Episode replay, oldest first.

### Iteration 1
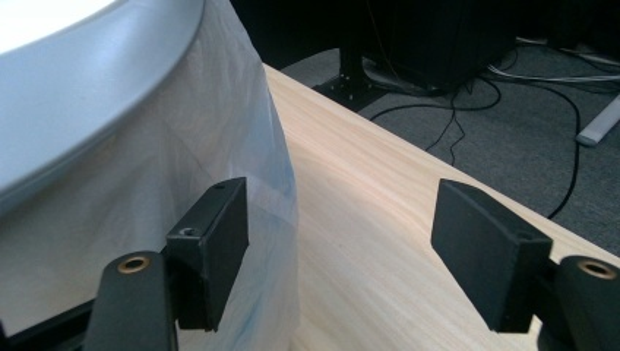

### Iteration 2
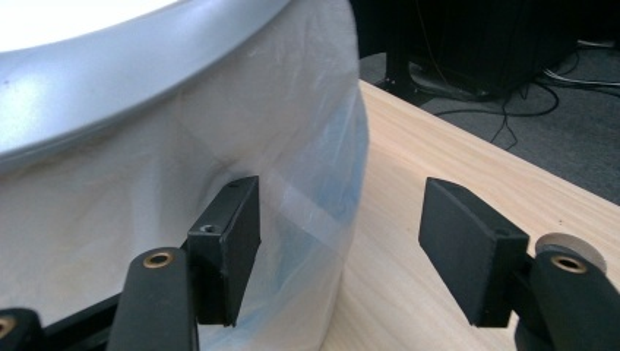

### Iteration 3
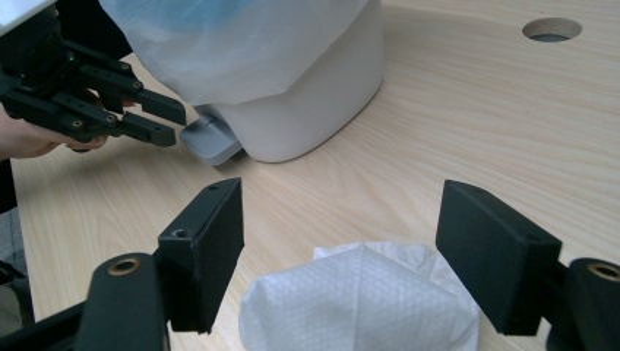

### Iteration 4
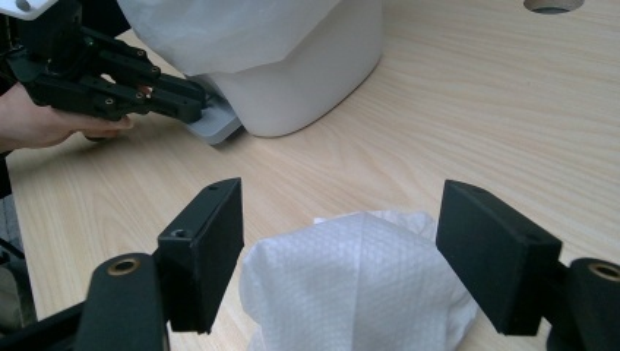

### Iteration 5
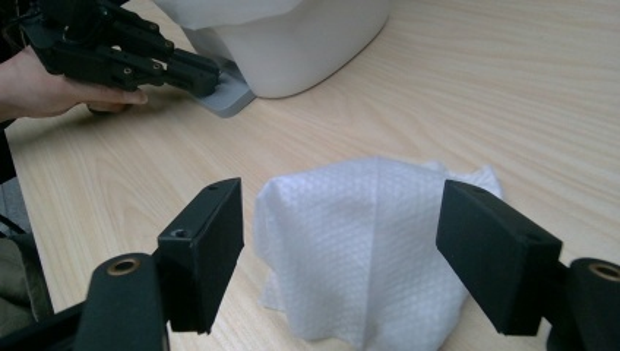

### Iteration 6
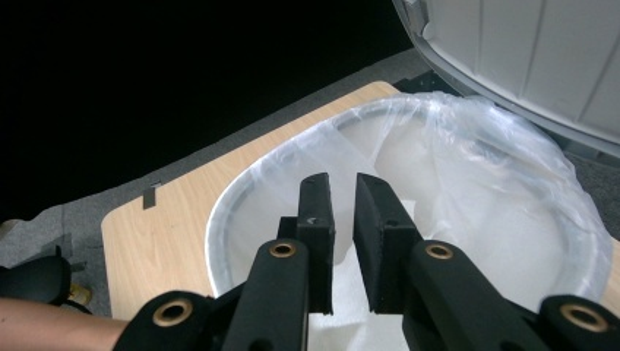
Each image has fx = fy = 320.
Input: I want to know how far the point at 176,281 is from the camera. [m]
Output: 0.447
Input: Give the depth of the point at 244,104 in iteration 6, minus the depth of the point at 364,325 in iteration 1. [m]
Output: 1.107
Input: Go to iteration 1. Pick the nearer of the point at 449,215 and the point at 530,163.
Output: point at 449,215
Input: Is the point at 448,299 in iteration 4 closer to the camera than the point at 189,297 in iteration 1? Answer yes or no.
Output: no
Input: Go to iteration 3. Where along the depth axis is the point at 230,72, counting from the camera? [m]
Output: 0.202
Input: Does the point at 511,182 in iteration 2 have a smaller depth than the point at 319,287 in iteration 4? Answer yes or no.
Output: no
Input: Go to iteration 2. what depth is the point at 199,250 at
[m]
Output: 0.069
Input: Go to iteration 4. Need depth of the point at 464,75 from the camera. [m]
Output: 0.277
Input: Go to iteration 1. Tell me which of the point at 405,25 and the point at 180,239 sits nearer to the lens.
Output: point at 180,239
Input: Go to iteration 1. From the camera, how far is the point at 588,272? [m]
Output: 0.061
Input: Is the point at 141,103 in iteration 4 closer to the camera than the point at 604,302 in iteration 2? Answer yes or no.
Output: no
